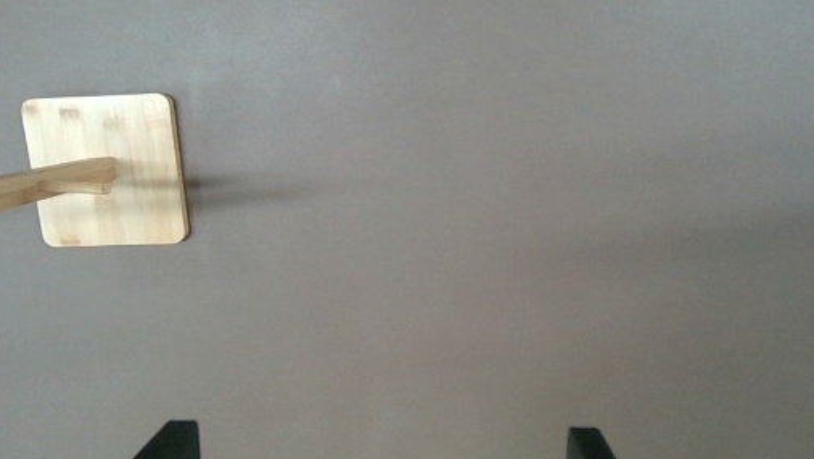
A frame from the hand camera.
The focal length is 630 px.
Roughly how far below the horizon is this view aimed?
77°
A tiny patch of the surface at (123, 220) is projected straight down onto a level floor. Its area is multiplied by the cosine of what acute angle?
0°
